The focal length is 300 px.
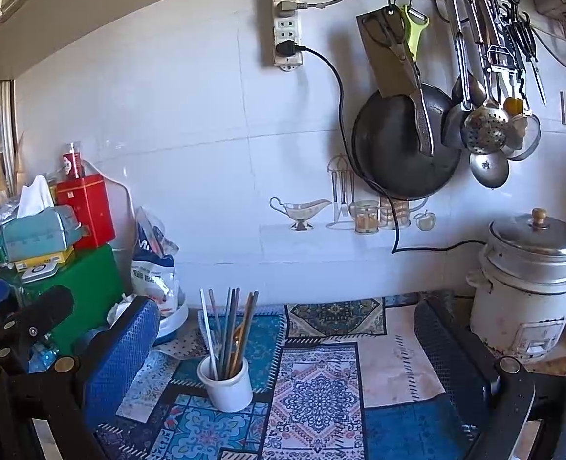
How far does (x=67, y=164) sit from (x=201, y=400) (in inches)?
26.67

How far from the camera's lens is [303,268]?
2.350 ft

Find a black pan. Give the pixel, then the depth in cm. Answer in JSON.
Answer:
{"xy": [401, 147], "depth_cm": 51.6}

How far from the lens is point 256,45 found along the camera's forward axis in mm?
559

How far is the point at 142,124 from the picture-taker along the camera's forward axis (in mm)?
657

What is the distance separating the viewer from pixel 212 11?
1.774ft

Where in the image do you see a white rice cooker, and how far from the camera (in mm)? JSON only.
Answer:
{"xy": [528, 284], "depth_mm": 399}

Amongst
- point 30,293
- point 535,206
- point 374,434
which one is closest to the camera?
point 374,434

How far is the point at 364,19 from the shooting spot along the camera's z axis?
0.45 meters

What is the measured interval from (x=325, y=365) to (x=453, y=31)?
2.389 feet

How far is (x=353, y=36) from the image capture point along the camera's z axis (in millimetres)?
521

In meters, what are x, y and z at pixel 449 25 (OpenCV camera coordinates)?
(0.364, -0.439, 0.470)

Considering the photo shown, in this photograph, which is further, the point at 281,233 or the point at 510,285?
the point at 281,233

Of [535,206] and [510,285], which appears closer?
[510,285]

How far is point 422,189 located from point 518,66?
1.128 feet

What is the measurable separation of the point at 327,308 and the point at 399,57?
578 mm

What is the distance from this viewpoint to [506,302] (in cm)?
44.6

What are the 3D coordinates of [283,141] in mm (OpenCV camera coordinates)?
(1, -189, 623)

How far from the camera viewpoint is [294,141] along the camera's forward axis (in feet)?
2.03
